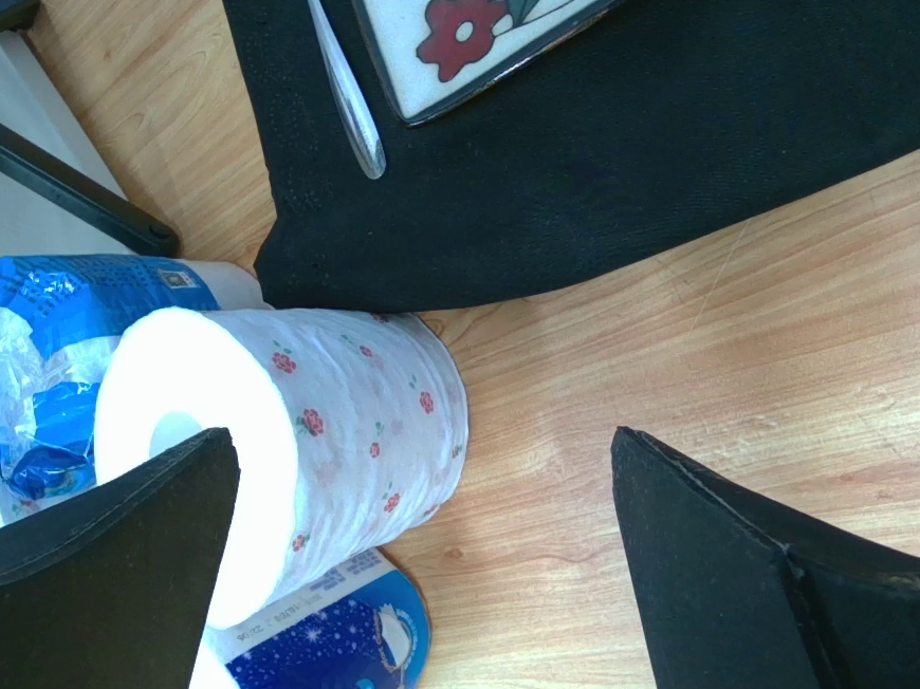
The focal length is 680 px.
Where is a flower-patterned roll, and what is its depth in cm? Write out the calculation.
Location: (331, 389)
Opposite edges: (216, 312), (349, 556)
Span in pixels = √((349 - 216)² + (556 - 312)²) = 278 px
True span ≈ 9.9 cm
Depth = focal length · true span / span in pixels = 680 · 9.9 / 278 = 24.2 cm
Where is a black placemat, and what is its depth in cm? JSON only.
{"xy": [735, 93], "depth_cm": 22.4}
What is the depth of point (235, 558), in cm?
22.6
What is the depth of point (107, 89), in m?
0.425
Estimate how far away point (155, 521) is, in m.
0.107
